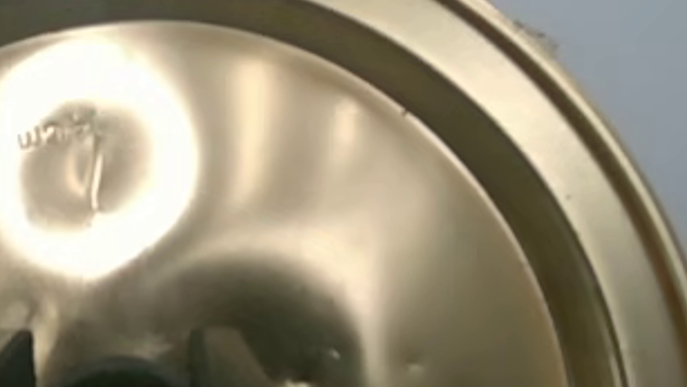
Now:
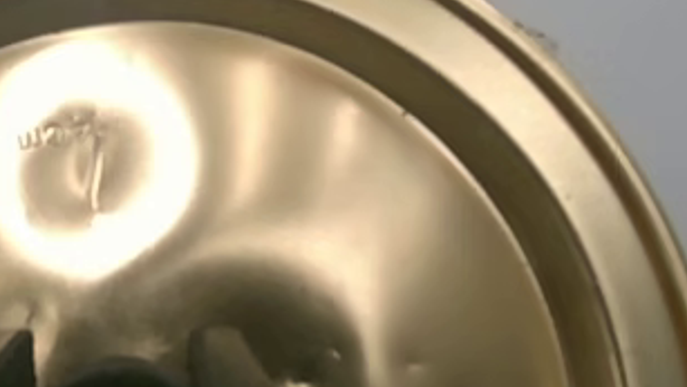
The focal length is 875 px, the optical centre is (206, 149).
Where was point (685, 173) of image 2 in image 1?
[681, 173]
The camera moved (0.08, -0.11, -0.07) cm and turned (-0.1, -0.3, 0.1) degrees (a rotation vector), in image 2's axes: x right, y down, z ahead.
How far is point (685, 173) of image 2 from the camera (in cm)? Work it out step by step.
In image 1: (681, 173)
Lens distortion: small
Corrected for the turn = (681, 173) rotated by (0.1, 0.3, -0.1) degrees = (687, 171)
Disparity in x = 687 - 685 = 2 px, too small to triangulate
Estimated depth ≈ 37.1 cm
